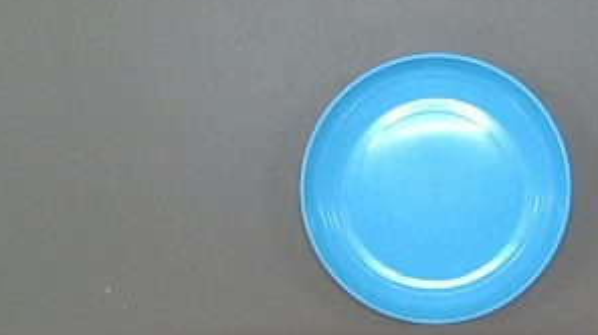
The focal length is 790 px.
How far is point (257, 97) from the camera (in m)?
0.592
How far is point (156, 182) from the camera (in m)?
0.597
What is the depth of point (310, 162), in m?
0.574
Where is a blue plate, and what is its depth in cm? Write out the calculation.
Position in the image: (435, 186)
Opposite edges: (340, 284), (530, 94)
Apparent span = √((530 − 340)² + (284 − 94)²) = 269 px
Physical span ≈ 19.7 cm
Depth = focal length × physical span ÷ apparent span = 790 × 19.7 ÷ 269 = 57.9 cm
